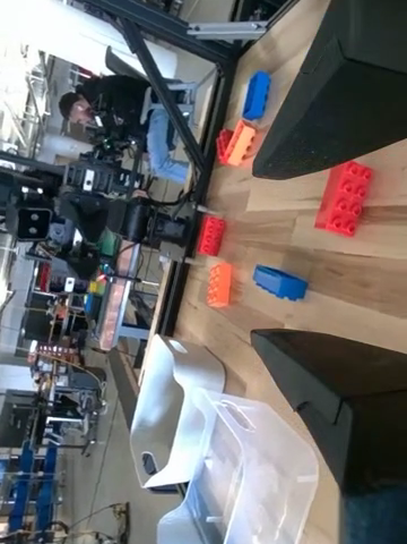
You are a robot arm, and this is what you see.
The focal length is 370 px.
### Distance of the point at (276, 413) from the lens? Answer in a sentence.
The depth is 38.1 cm.

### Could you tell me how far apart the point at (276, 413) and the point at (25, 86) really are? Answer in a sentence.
It's about 464.9 cm.

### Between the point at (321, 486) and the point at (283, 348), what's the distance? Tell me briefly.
28.8 cm or so.

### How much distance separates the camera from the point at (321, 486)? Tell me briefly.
Approximately 30.3 cm.

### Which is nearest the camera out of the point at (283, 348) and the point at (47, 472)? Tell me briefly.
The point at (283, 348), I think.

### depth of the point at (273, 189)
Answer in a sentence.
Its depth is about 48.5 cm.

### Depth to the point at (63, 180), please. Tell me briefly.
Roughly 49.6 cm.

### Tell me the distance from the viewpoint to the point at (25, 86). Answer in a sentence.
That's 398.8 cm.

